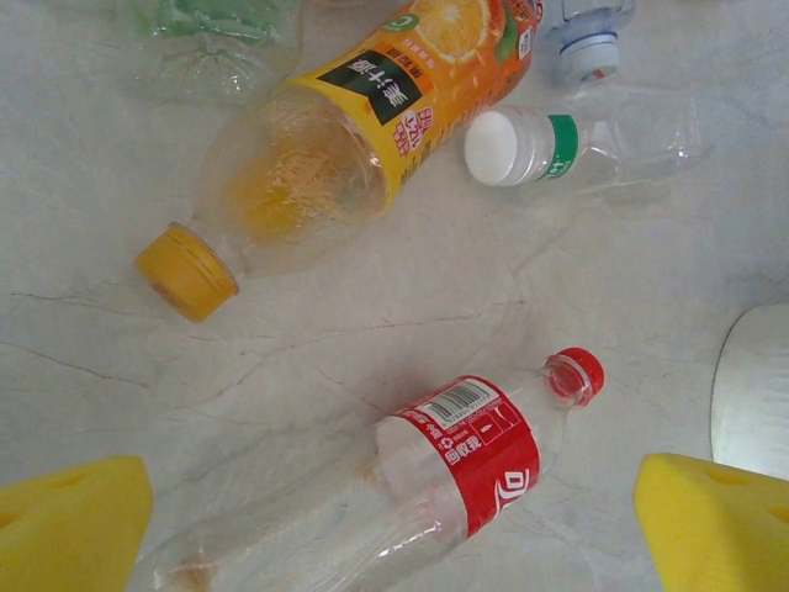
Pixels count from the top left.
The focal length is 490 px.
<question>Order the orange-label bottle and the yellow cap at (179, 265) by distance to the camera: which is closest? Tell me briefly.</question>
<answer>The yellow cap sits closer.</answer>
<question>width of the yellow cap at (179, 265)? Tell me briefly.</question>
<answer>Around 2.8 cm, I'd say.</answer>
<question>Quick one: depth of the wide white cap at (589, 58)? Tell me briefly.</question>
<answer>It's 28.7 cm away.</answer>
